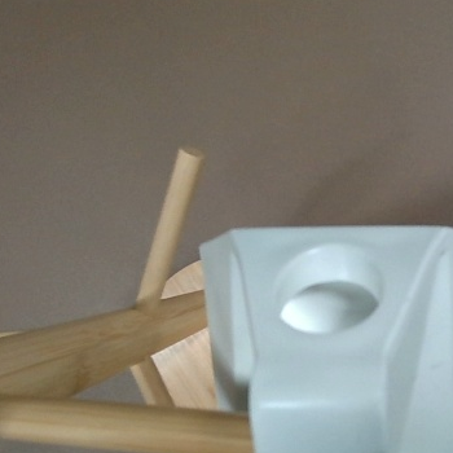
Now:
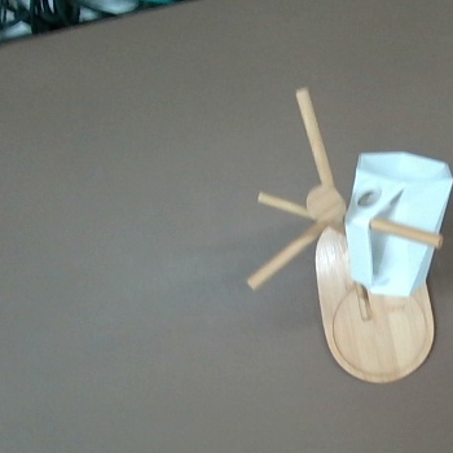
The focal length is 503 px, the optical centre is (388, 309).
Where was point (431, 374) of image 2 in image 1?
out of view
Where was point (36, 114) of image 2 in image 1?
out of view
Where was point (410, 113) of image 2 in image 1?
[218, 70]
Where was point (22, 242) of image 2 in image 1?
out of view
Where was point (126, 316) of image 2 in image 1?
out of view
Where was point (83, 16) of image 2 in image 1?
out of view
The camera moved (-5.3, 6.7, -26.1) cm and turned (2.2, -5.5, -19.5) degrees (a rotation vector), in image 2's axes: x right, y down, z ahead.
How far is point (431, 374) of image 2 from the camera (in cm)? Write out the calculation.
Same point in image 1: out of view, so can't triangulate
Depth by eye ~ 64.3 cm
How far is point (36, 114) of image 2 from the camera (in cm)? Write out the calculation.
Same point in image 1: out of view, so can't triangulate
Depth by eye ~ 64.2 cm
